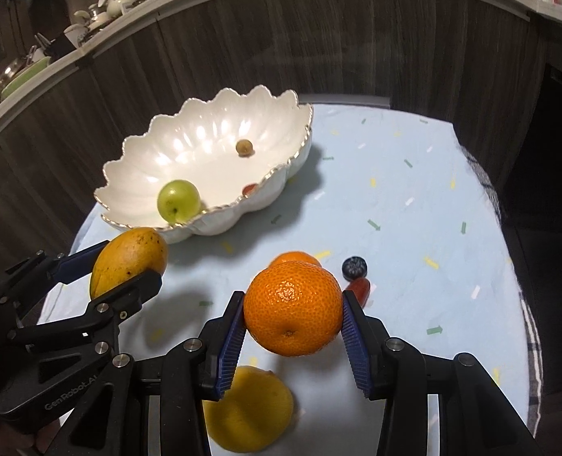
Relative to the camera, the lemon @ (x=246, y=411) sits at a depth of 108 millimetres.
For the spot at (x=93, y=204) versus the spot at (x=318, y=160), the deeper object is the spot at (x=93, y=204).
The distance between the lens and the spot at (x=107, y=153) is 784 millimetres.
